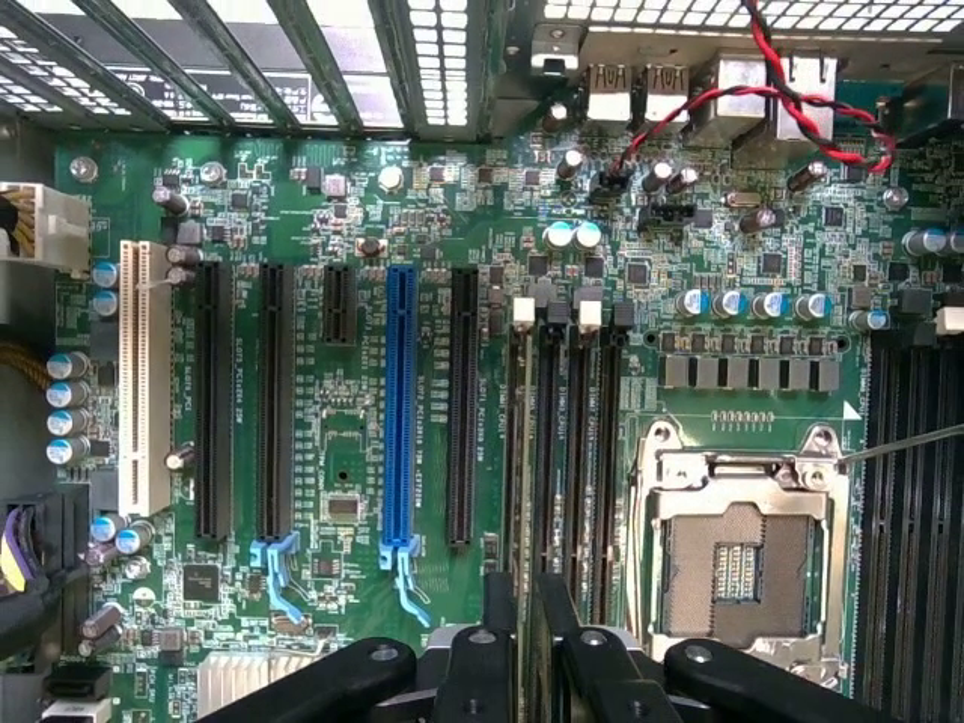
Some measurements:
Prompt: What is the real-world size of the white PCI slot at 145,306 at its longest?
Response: About 8.6 cm, I think.

